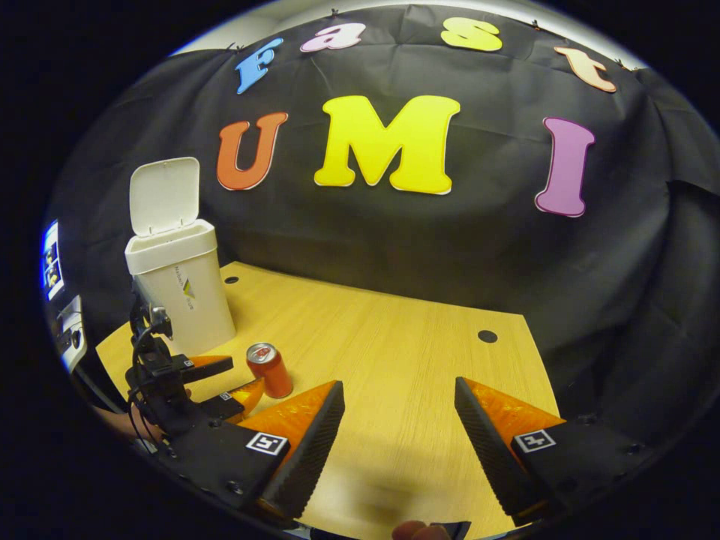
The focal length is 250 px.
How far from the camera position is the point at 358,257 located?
66.3 centimetres

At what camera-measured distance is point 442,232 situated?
0.547 meters

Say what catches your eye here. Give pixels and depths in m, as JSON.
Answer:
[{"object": "dark cloth wall", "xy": [444, 247], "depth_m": 0.567}]

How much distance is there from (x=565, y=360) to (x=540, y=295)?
38.3 cm

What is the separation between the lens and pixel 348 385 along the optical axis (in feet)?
1.293

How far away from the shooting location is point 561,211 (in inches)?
16.32

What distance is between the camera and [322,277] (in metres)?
0.750

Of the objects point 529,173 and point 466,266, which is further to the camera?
point 466,266

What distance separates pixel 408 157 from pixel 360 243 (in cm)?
27.9

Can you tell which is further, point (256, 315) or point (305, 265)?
point (305, 265)

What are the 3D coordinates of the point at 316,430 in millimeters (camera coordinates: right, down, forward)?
(-24, 83, 87)

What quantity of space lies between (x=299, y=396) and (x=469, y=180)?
1.791 feet

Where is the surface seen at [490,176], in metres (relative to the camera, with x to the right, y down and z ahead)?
(0.285, -0.245, 0.447)

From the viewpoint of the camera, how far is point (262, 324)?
21.50 inches

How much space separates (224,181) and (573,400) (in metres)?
1.633

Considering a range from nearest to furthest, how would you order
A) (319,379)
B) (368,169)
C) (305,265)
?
(319,379) → (368,169) → (305,265)

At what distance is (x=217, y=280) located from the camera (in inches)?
16.83

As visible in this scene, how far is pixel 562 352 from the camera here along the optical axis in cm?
57.3
